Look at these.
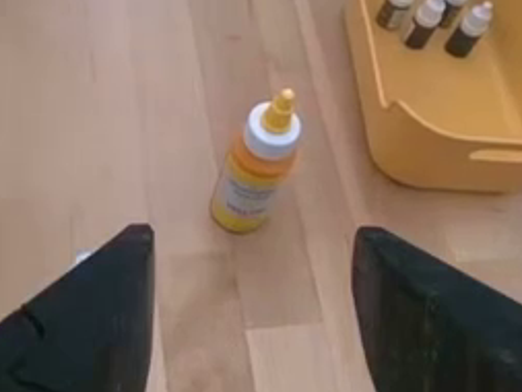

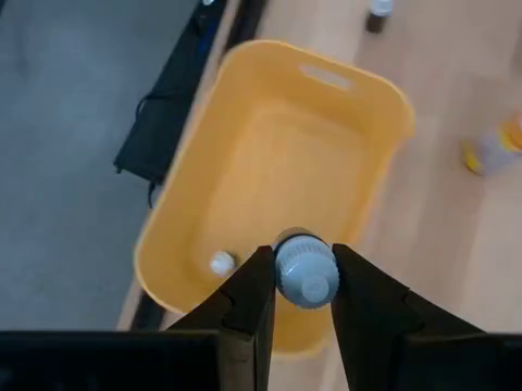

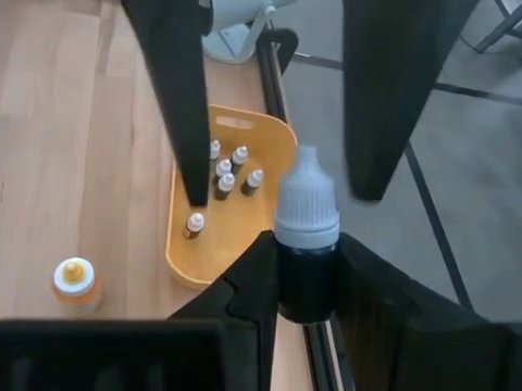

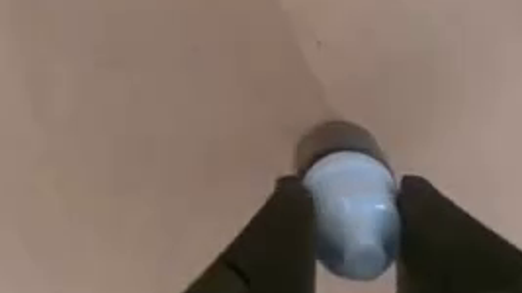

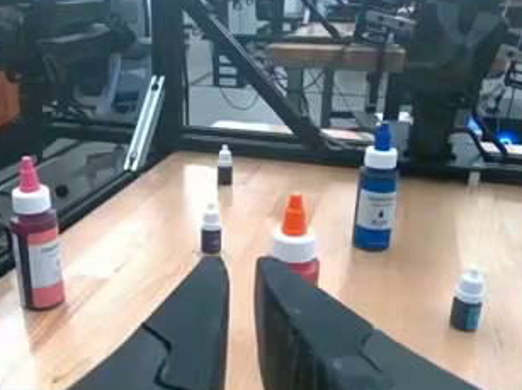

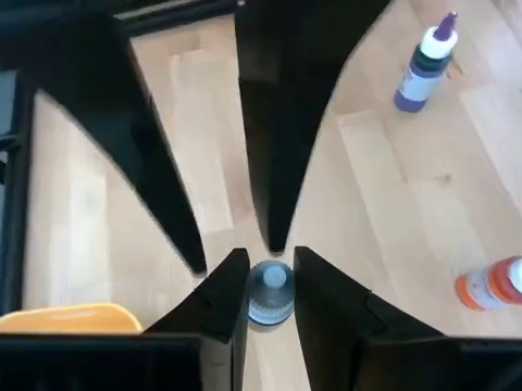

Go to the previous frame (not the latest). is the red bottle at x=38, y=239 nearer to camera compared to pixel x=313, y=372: No.
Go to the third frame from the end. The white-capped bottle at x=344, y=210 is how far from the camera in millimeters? Roughly 96 millimeters.
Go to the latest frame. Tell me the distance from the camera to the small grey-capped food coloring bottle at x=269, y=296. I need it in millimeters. About 95 millimeters from the camera.
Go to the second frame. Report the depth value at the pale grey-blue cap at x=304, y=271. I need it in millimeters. The pale grey-blue cap at x=304, y=271 sits about 88 millimeters away.
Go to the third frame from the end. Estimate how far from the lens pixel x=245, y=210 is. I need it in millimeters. Maybe 151 millimeters.
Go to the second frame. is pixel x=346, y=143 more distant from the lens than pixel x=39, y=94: No.
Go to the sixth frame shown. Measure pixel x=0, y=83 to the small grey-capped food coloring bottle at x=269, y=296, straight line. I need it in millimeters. Straight line: 2072 millimeters.
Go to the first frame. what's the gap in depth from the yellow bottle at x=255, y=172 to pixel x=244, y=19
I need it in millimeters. By about 146 millimeters.
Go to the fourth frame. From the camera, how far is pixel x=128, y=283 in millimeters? Maybe 156 millimeters.
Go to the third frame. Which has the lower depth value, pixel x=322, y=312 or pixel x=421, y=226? Pixel x=322, y=312 sits closer.
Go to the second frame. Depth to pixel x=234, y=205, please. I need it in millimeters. Pixel x=234, y=205 sits about 317 millimeters away.
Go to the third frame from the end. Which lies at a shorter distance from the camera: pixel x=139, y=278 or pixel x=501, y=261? Pixel x=501, y=261, by the look of it.
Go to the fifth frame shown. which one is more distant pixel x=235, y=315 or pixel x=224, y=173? Pixel x=224, y=173 is more distant.
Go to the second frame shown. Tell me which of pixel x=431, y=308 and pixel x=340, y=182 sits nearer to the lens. Pixel x=431, y=308, I think.
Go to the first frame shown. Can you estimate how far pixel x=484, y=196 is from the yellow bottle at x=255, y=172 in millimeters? Roughly 190 millimeters.
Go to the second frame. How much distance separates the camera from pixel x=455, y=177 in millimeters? Approximately 305 millimeters.
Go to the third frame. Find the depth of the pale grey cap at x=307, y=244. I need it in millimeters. 93 millimeters.
